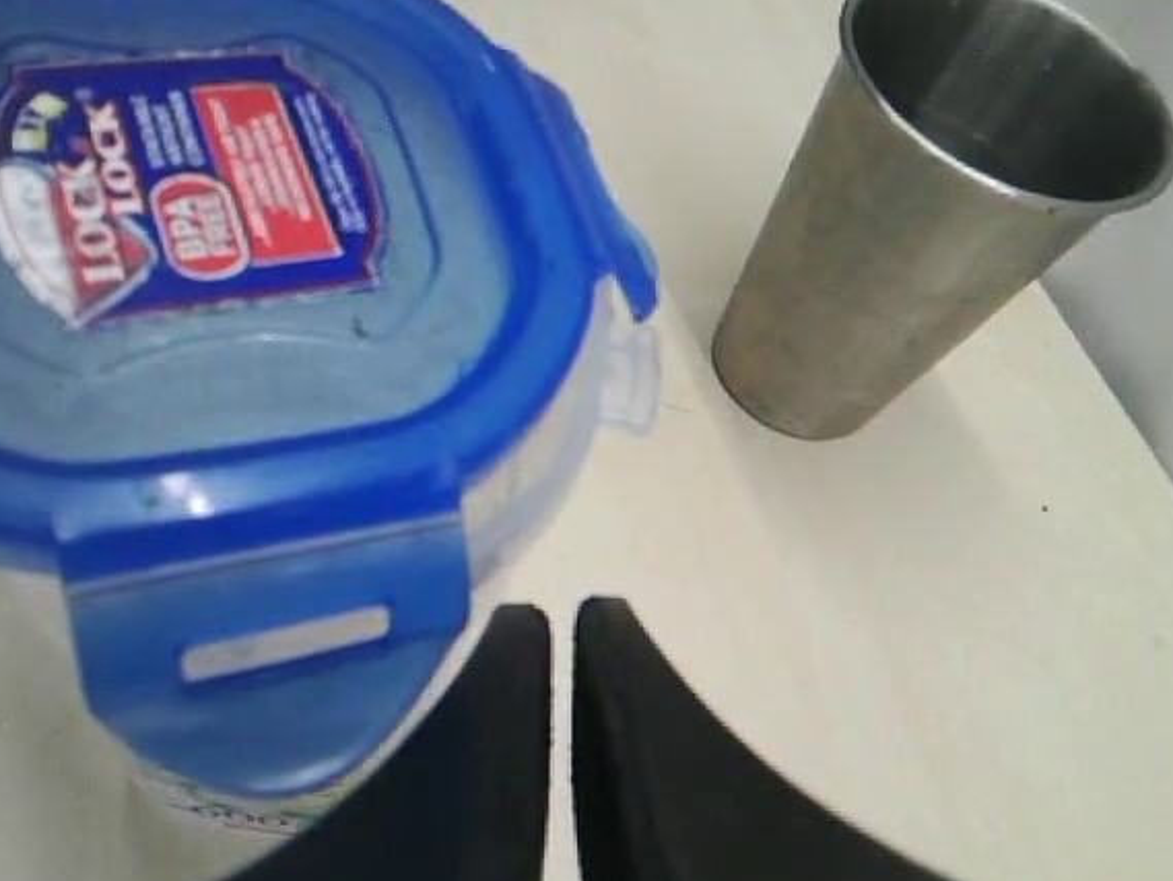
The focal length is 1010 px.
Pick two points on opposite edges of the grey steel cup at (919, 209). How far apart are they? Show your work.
Real size ≈ 7.0 cm
Edge pixels: (825, 89), (996, 309)
Size in pixels = √((996 - 825)² + (309 - 89)²) = 279 px
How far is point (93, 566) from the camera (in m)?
0.08
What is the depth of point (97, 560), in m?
0.08
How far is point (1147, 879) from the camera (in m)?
0.27
